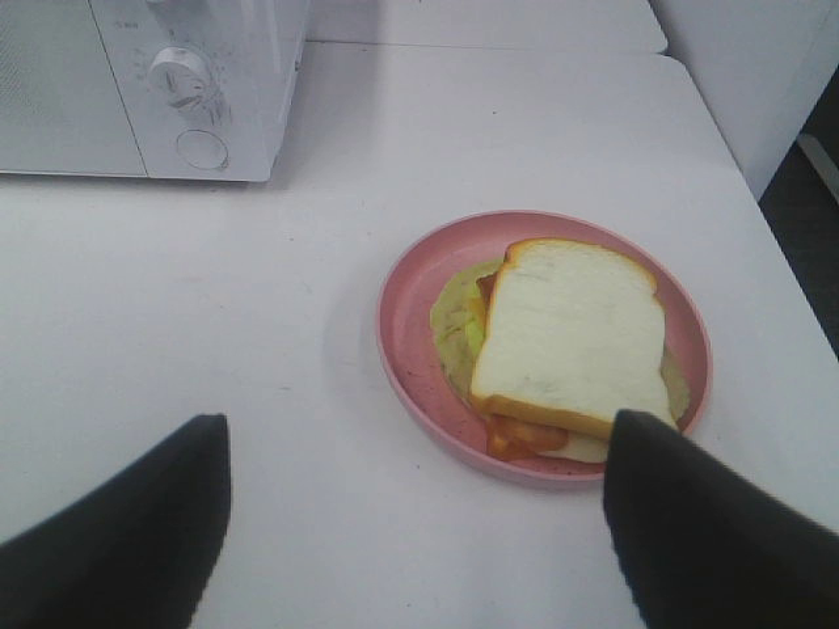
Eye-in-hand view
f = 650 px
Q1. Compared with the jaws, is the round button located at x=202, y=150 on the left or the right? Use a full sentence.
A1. Relative to the gripper, the round button located at x=202, y=150 is on the left.

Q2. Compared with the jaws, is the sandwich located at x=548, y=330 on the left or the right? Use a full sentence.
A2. Relative to the gripper, the sandwich located at x=548, y=330 is on the right.

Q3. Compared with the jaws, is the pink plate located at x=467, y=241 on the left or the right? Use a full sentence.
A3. Relative to the gripper, the pink plate located at x=467, y=241 is on the right.

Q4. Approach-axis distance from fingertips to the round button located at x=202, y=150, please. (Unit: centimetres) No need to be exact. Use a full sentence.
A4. The round button located at x=202, y=150 lies ahead of the gripper tips, along the gripper axis, by 40 centimetres.

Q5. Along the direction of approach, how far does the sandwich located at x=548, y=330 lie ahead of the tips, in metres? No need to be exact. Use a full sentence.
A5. The fingertips would come level with the sandwich located at x=548, y=330 after a forward move of 0.25 metres.

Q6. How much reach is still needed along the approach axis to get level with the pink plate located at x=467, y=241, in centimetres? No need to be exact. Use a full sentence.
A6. The approach depth from the fingertips to the pink plate located at x=467, y=241 is about 36 centimetres.

